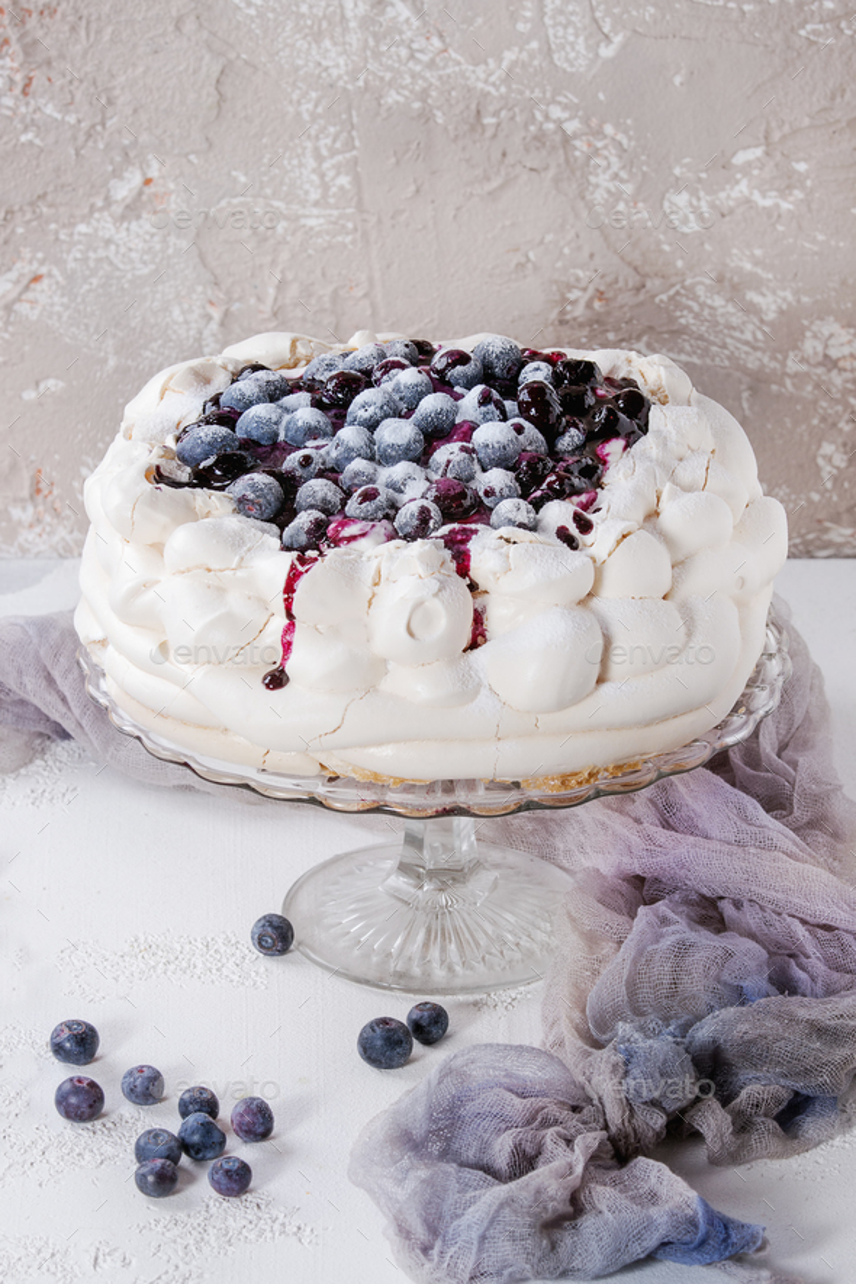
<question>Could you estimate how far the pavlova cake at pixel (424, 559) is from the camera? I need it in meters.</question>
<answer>0.607 meters.</answer>
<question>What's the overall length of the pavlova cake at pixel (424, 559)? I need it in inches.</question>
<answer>8.4 inches.</answer>
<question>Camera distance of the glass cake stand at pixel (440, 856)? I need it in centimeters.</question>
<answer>73.5 centimeters.</answer>
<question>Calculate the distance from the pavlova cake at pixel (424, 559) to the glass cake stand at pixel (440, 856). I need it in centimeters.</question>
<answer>16.3 centimeters.</answer>
